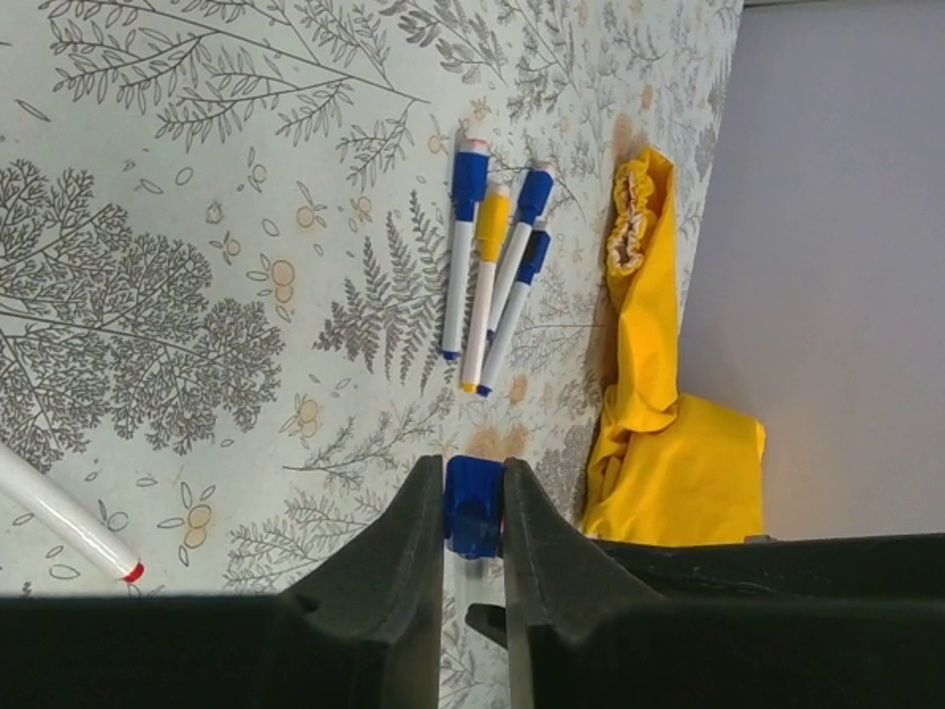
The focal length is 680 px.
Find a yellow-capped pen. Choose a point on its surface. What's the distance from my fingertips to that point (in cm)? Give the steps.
Where the fingertips would meet: pixel (478, 471), depth: about 14.9 cm
Yellow-capped pen: pixel (492, 222), depth: about 36.2 cm
Forward = object depth - fingertip depth = 36.2 - 14.9 = 21.3 cm
Right of the fingertips: about 0.4 cm
Down from the fingertips: about -10.5 cm
Total distance = sqrt(forward^2 + right^2 + down^2) = sqrt(21.3^2 + 0.4^2 + (-10.5)^2) = 23.8 cm
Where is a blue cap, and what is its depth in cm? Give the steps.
Pixel: (473, 497)
Edge pixels: (472, 457), (472, 557)
Size in pixels = 557 - 457 = 100 px
Actual size: about 2.0 cm
Distance = focal length * actual size / size in pixels = 680 * 2.0 / 100 = 13.6 cm
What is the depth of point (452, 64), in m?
0.323
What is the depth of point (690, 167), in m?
0.655
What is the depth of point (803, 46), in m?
0.719
